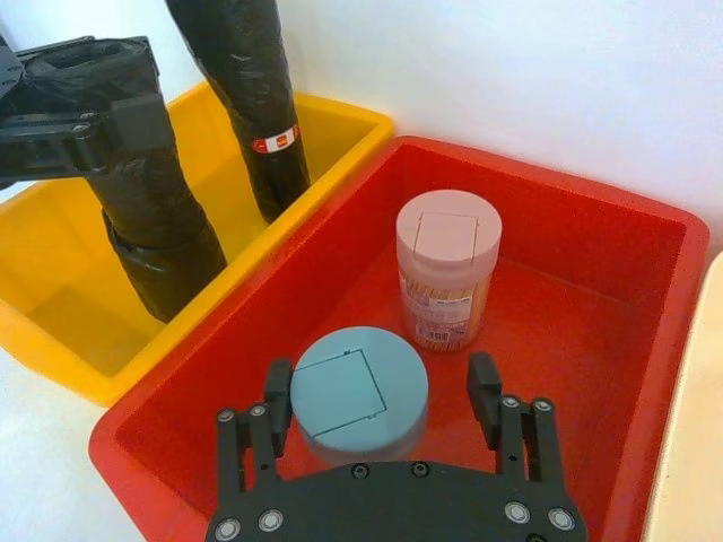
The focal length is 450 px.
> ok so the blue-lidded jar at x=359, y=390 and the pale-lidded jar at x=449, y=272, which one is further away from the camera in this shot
pale-lidded jar
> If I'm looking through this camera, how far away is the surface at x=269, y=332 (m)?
0.231
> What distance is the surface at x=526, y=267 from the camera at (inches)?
11.3
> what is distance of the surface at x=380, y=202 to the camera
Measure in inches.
11.1
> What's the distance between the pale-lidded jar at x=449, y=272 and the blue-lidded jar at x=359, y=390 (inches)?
3.0
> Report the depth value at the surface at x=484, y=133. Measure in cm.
27.6
